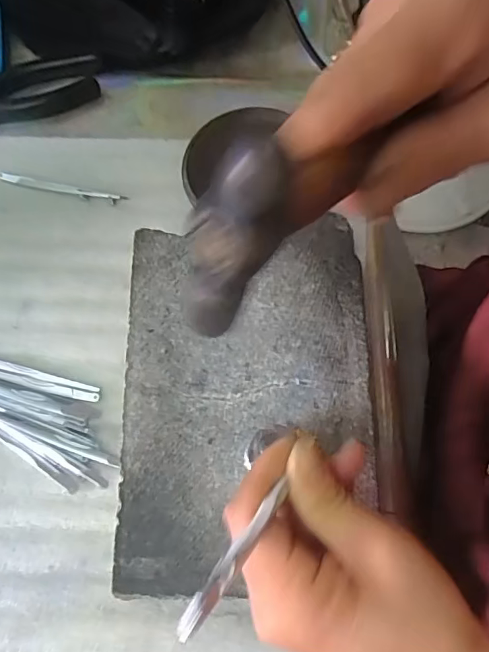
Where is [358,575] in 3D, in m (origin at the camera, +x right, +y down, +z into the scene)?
(0.043, 0.093, 0.175)

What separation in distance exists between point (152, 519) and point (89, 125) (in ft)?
1.106

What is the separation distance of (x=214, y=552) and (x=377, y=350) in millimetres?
185

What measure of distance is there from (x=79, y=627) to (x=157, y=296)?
8.48 inches

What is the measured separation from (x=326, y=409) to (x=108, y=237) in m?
0.226

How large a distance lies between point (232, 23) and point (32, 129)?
0.209m

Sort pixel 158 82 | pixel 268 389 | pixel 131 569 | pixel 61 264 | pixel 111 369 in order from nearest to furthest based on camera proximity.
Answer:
pixel 131 569, pixel 268 389, pixel 111 369, pixel 61 264, pixel 158 82

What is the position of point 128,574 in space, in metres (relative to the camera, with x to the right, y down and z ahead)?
(-0.064, 0.137, 0.258)

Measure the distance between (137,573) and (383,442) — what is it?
0.189 m

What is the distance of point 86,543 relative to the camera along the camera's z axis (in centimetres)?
31.4

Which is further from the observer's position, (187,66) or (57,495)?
(187,66)

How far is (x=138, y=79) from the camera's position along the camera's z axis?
0.473 m

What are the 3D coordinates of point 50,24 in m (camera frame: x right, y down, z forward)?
(-0.171, -0.261, 0.480)

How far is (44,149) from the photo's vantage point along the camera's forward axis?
43.8 centimetres

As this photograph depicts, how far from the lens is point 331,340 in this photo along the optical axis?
0.317 metres

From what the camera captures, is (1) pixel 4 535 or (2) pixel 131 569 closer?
(2) pixel 131 569

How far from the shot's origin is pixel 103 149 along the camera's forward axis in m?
0.439

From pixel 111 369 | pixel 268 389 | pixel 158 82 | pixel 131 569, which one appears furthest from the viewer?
pixel 158 82

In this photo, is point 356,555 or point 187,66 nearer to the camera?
point 356,555

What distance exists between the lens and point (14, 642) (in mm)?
289

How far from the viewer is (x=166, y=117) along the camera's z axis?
457mm

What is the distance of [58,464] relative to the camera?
1.086 feet

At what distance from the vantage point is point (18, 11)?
1.601ft
